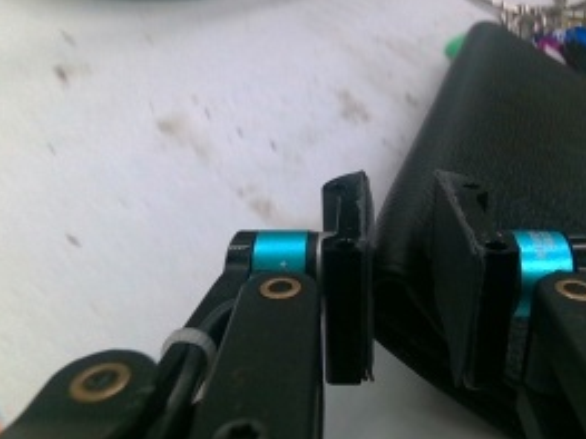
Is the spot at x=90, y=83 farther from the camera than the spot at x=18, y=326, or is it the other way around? The spot at x=90, y=83.
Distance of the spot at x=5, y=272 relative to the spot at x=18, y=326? 1.8 centimetres.
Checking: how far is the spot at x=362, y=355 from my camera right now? 8.5 centimetres.
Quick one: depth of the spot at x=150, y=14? 23.8 centimetres.
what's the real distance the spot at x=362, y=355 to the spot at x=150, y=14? 21.1 centimetres.
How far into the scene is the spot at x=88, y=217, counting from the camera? 15.9 centimetres.
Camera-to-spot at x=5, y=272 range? 14.5 centimetres.
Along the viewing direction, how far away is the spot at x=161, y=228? 15.9 centimetres.
